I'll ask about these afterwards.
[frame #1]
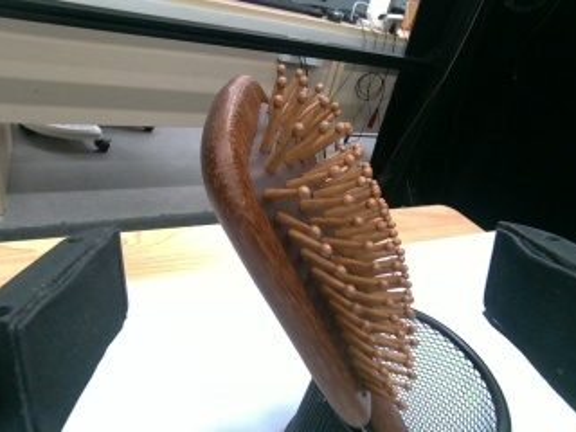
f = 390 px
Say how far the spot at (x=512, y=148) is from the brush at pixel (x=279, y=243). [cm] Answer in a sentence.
I get 148.9 centimeters.

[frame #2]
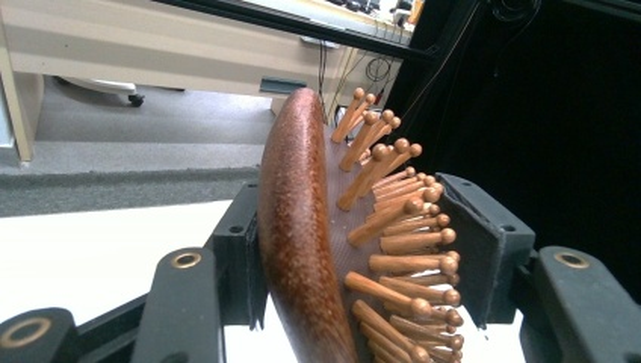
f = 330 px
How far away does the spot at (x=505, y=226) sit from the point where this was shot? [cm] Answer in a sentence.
It's roughly 7.8 centimeters from the lens.

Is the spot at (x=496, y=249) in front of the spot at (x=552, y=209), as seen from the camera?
yes

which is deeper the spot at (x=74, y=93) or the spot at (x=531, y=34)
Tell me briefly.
the spot at (x=74, y=93)

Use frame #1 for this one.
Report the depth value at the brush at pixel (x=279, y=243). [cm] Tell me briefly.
Close to 10.1 centimeters.

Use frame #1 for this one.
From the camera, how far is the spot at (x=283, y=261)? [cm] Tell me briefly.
Approximately 10.1 centimeters.

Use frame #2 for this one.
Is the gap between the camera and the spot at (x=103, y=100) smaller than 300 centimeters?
yes

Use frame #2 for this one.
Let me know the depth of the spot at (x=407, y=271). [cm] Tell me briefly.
Around 8.5 centimeters.

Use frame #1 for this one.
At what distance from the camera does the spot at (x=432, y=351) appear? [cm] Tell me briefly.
Roughly 21.1 centimeters from the viewpoint.

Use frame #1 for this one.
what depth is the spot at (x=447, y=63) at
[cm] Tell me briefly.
128.0 centimeters, roughly.

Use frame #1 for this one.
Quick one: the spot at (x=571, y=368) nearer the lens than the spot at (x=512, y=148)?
yes

